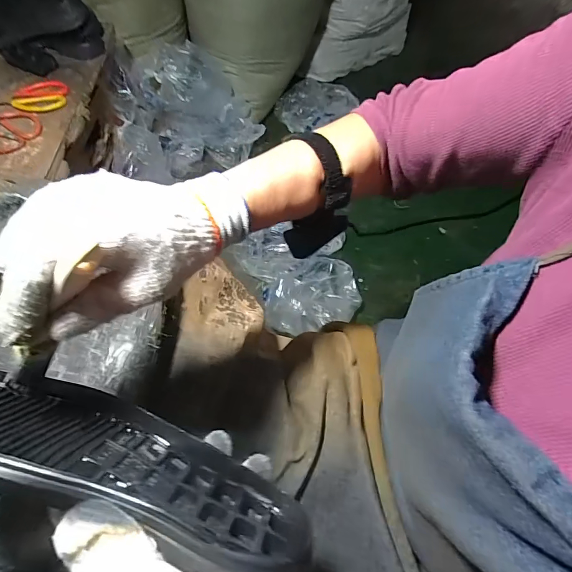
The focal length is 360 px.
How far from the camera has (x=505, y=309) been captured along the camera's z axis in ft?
0.717

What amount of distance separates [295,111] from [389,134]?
1240 mm

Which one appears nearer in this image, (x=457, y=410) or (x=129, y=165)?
(x=457, y=410)

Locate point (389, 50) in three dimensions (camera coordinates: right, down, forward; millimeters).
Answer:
(522, -1201, 1706)

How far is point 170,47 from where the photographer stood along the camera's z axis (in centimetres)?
106.6

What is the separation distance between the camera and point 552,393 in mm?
204

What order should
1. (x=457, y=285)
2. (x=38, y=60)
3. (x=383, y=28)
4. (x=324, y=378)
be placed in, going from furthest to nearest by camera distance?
(x=383, y=28) → (x=38, y=60) → (x=324, y=378) → (x=457, y=285)

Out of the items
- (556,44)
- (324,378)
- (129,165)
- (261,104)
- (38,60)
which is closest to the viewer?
(556,44)

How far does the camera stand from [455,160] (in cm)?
28.0

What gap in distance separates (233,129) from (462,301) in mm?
1225

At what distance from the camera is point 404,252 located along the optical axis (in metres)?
1.134

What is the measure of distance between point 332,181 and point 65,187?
0.211m

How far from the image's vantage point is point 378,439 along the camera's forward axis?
1.285 ft

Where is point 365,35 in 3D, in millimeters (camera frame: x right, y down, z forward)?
(359, -1149, 1524)

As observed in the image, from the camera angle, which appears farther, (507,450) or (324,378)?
(324,378)

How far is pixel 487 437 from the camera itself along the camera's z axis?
7.56 inches

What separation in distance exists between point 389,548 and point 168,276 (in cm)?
32.1

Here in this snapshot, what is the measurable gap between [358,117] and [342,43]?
155.0 cm

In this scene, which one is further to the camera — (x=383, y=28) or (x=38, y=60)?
(x=383, y=28)

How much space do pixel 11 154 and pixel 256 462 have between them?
0.671 m

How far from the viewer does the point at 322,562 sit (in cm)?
39.9

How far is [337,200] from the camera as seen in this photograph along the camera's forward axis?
327mm

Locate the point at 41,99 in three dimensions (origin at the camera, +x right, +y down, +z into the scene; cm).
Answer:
(-48.7, -37.2, 64.9)
